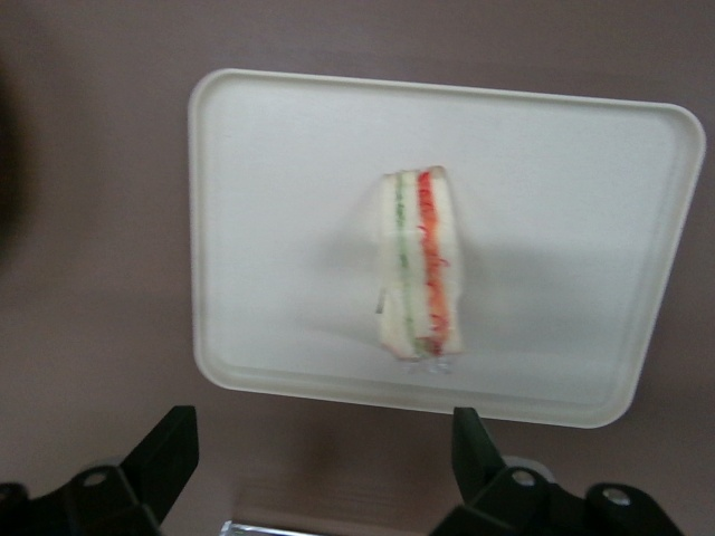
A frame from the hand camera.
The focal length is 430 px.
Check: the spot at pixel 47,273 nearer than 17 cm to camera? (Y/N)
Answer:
N
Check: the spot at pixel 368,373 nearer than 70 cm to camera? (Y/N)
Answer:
Y
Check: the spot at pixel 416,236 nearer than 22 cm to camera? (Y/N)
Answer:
N
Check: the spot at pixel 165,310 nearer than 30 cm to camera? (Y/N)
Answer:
N
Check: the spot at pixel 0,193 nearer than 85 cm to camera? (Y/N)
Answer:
Y
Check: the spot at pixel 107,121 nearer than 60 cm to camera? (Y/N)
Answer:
Y
